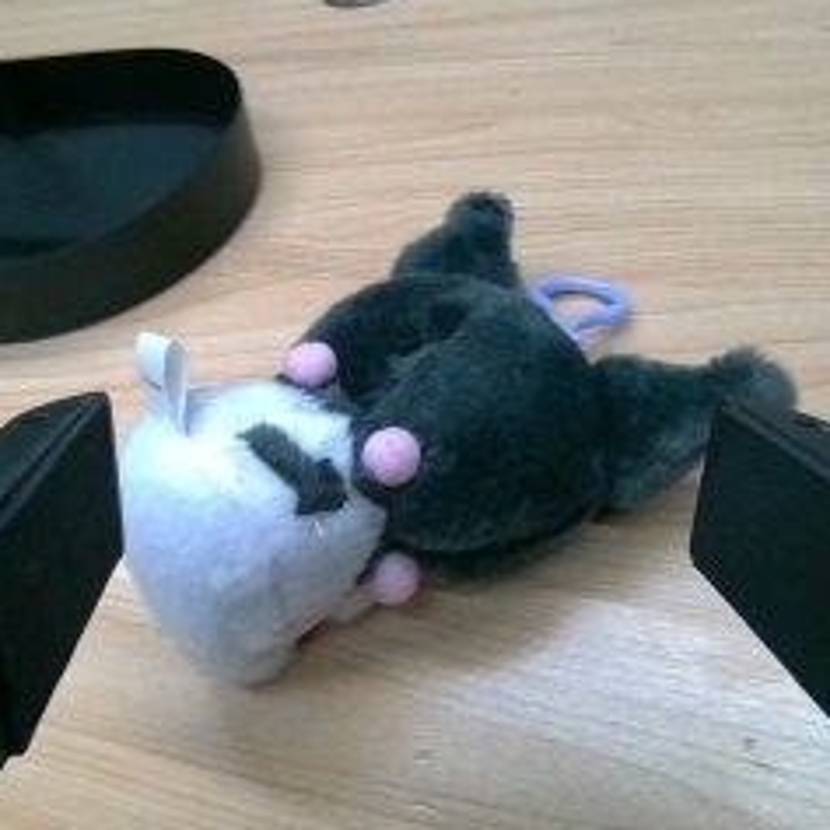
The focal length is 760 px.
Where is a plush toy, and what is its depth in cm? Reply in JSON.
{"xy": [439, 439], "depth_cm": 13.9}
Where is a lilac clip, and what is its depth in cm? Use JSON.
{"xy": [551, 285], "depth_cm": 21.9}
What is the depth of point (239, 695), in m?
0.157
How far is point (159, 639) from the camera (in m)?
0.169
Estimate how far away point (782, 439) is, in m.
0.082
